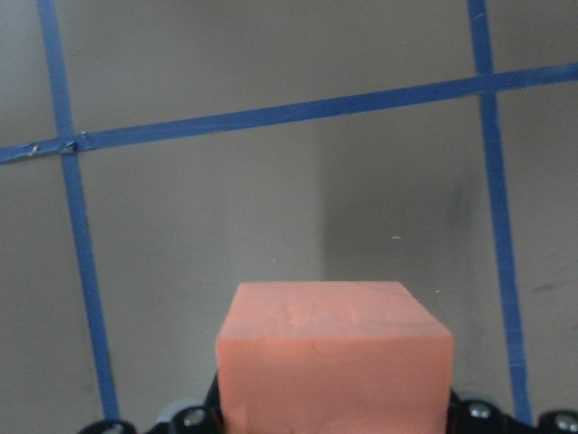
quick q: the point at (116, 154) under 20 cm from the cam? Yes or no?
No

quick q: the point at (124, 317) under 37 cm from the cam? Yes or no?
Yes

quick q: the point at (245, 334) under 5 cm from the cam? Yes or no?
No

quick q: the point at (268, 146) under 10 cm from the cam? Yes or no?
No

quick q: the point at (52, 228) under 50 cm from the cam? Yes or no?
Yes

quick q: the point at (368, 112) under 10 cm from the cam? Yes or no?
No

